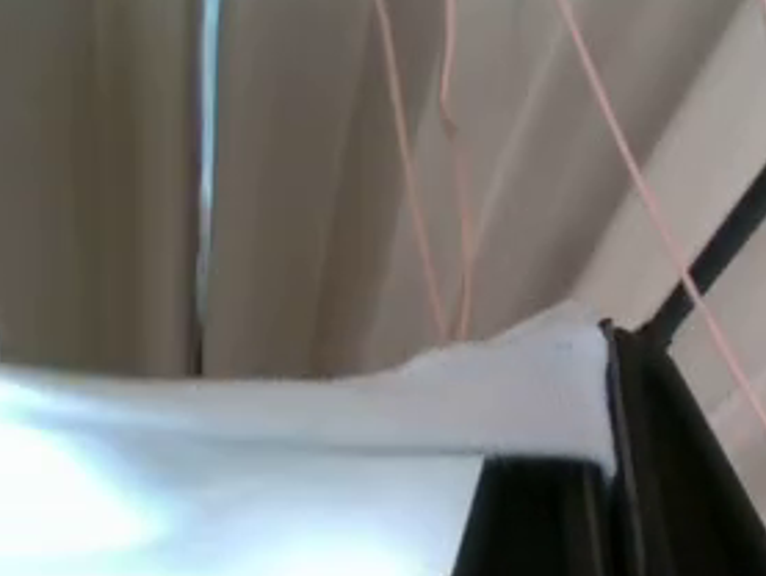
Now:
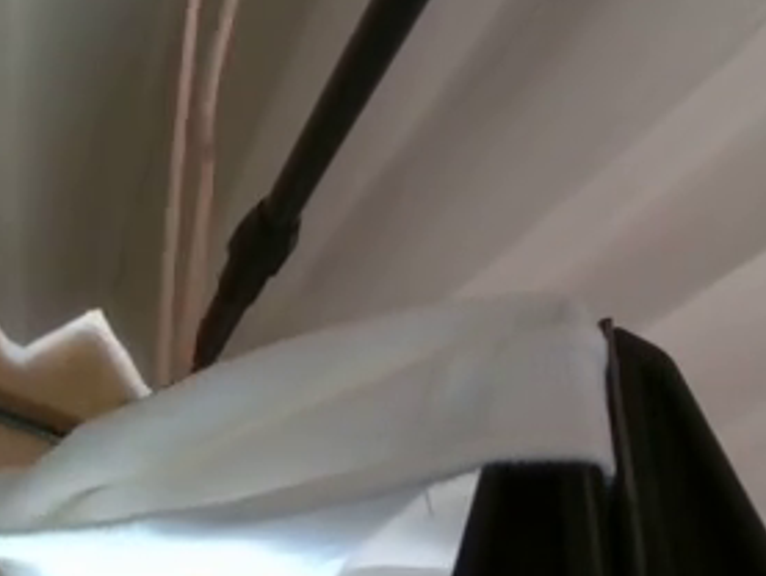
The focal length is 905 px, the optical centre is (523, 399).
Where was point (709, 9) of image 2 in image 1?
out of view
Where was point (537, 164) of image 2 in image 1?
out of view
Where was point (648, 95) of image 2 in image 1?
out of view
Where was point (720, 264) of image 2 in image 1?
out of view
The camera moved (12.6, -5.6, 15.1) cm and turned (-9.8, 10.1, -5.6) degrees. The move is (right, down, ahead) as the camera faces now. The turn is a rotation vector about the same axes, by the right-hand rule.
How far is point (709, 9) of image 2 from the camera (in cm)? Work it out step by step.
Same point in image 1: out of view, so can't triangulate
Estimated depth ~ 56.5 cm
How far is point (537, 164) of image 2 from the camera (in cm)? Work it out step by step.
Same point in image 1: out of view, so can't triangulate
Estimated depth ~ 72.6 cm
